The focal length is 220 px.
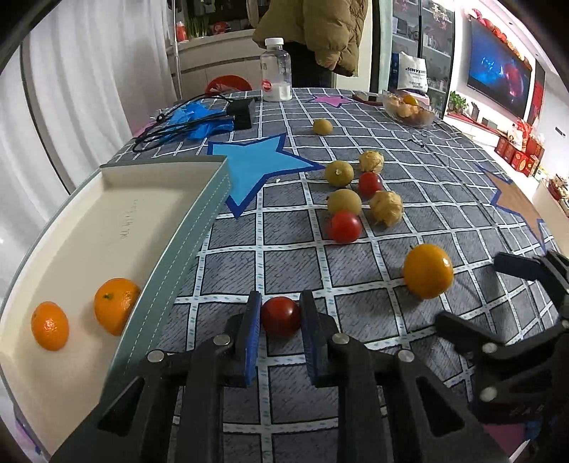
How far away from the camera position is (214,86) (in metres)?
1.002

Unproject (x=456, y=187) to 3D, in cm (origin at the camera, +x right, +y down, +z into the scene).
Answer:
(22.2, -6.9, 20.0)

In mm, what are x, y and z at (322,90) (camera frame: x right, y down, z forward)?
(120, -427, 495)

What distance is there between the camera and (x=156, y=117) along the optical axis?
0.456 metres

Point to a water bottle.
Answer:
[277, 71]

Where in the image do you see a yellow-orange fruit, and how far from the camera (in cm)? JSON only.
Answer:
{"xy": [427, 271], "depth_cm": 11.0}

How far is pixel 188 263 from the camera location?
14.2cm

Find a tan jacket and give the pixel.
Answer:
[313,32]

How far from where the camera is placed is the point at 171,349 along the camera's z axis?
4.34 inches

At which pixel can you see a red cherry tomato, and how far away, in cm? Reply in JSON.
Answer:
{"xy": [279, 315], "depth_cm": 10.8}

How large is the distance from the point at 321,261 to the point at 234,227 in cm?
7.4

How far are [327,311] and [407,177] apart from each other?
0.184 metres

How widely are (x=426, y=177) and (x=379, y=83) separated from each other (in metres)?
1.503

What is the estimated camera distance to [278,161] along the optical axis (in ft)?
0.765

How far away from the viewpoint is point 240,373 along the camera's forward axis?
6.6 centimetres

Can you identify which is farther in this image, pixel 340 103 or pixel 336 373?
pixel 340 103

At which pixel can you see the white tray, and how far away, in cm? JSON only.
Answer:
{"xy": [185, 241], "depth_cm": 13.5}

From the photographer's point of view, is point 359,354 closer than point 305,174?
Yes

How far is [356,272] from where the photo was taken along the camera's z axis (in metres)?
0.139

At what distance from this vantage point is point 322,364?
68mm

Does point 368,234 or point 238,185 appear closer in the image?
point 368,234

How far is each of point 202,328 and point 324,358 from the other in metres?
0.080
